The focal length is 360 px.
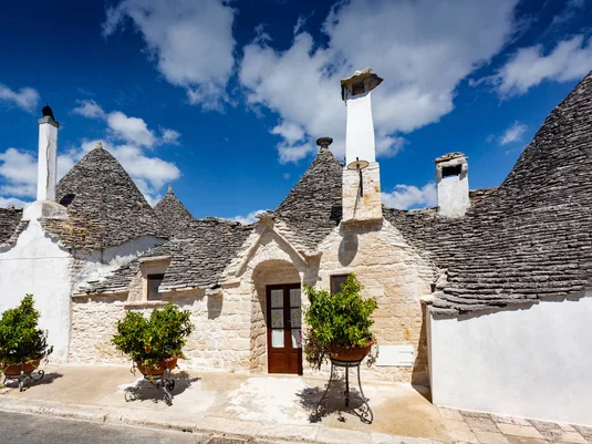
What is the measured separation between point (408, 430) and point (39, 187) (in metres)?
12.9

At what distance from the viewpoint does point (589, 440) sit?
203 inches

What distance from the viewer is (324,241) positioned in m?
8.80

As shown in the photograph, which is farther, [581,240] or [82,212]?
[82,212]

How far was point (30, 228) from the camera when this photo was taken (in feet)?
37.4

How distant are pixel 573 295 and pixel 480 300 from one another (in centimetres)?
132

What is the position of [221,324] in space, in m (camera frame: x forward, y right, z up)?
(9.21, -1.92, -2.65)

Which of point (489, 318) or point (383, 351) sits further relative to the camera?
point (383, 351)

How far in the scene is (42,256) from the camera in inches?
438

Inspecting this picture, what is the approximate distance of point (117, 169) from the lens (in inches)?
608

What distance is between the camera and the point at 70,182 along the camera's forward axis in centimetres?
1403

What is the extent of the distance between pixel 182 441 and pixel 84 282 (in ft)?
24.4

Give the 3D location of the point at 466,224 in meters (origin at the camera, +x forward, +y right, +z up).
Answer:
(9.92, 4.62, -0.06)

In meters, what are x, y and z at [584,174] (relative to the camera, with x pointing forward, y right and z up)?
(8.44, 6.61, 1.09)

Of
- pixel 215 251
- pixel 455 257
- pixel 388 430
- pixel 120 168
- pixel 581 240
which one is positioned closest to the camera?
pixel 388 430

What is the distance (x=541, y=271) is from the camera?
649 cm

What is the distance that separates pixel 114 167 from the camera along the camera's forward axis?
15.4 metres

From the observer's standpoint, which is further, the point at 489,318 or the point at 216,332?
the point at 216,332

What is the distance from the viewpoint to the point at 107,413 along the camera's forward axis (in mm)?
6422

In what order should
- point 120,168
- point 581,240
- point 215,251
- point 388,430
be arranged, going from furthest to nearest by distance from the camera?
point 120,168 > point 215,251 > point 581,240 > point 388,430

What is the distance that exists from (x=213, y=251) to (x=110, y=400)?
16.0 ft

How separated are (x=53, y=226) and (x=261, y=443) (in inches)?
389

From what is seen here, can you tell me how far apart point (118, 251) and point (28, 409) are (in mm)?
5924
